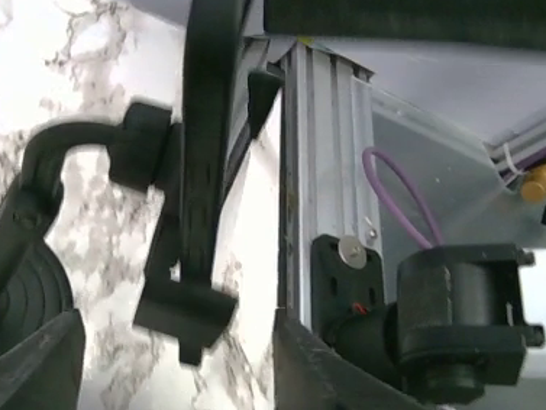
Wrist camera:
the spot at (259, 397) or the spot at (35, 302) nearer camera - the spot at (35, 302)
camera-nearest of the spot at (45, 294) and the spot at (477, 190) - the spot at (45, 294)
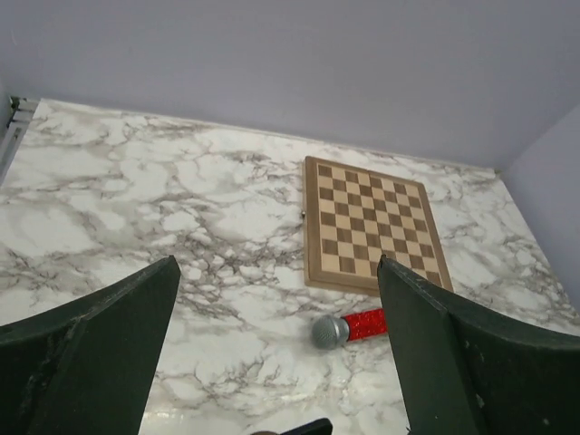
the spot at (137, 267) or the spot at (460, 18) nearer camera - the spot at (137, 267)
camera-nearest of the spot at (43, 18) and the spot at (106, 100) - the spot at (43, 18)
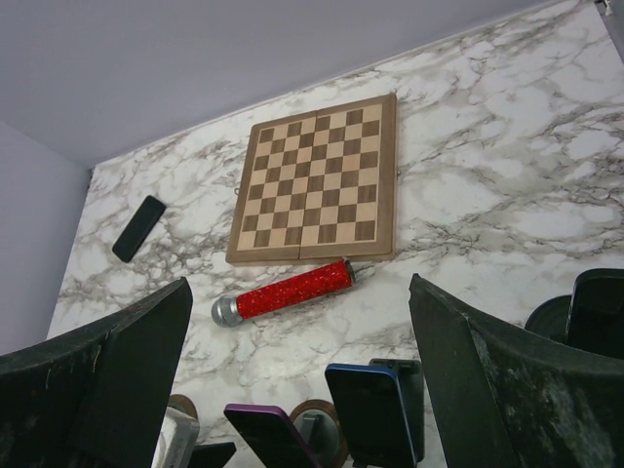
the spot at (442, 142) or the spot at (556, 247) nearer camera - the spot at (556, 247)
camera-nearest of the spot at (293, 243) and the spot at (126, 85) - the spot at (293, 243)
